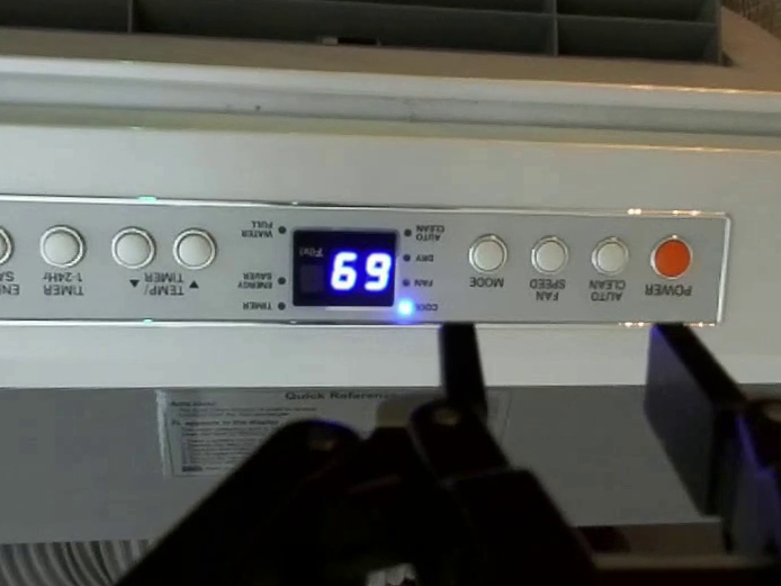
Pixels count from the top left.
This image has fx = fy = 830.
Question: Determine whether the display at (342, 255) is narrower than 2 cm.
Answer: No.

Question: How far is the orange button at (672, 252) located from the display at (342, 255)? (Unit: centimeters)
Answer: Approximately 13.5 cm.

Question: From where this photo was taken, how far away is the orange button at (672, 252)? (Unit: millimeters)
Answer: Approximately 340 mm.

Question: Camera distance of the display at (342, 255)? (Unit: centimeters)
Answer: Approximately 32.5 cm.

